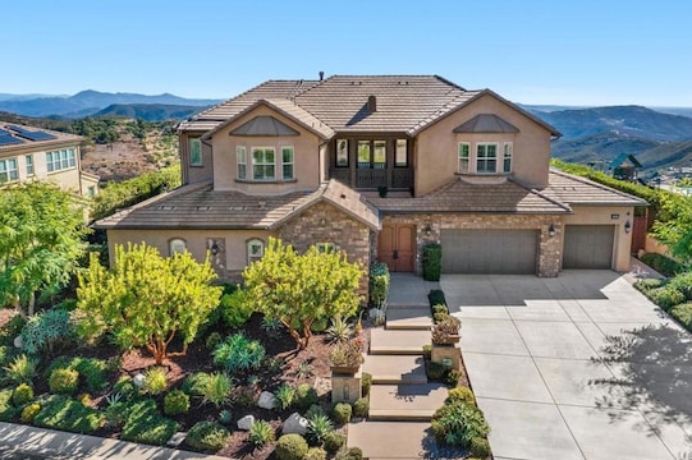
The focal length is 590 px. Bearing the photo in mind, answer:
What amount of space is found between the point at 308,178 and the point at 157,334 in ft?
31.7

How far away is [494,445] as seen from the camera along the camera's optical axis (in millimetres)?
13055

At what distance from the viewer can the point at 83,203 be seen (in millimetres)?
23154

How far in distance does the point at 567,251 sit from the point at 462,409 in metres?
13.8

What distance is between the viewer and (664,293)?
70.3 ft

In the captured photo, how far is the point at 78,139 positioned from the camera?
138ft

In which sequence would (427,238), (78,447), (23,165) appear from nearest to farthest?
(78,447) → (427,238) → (23,165)

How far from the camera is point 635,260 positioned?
26.9 meters

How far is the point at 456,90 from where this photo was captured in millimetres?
28491

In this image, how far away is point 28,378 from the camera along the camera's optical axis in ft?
54.4

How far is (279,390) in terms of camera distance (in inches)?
597

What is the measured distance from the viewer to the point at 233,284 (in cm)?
2152

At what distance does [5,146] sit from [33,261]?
20146 mm

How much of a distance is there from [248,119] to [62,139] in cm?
2362

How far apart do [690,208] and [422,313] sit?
9.52 meters

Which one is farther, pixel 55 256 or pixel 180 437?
pixel 55 256

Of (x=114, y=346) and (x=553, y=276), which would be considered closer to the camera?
(x=114, y=346)

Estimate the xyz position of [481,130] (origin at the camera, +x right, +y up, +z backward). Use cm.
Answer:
(570, 417, -2464)

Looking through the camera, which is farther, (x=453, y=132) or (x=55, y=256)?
(x=453, y=132)

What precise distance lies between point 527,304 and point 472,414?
8693 millimetres

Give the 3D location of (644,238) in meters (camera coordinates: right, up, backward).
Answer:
(13.98, -0.39, -27.23)

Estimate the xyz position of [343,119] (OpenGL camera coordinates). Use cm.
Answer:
(-11, 506, -2696)

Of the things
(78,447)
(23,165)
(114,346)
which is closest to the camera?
(78,447)
